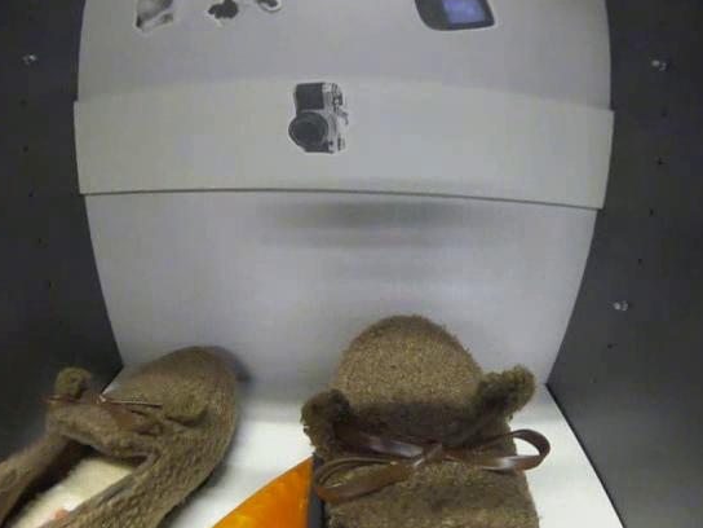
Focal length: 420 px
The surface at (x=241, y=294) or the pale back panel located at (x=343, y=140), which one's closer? The pale back panel located at (x=343, y=140)
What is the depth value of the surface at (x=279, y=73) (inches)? 8.1in
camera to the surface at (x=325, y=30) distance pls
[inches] 7.8in
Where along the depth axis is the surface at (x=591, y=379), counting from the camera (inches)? 8.9in
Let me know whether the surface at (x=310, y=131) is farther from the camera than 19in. No
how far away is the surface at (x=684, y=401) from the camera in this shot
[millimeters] 138mm
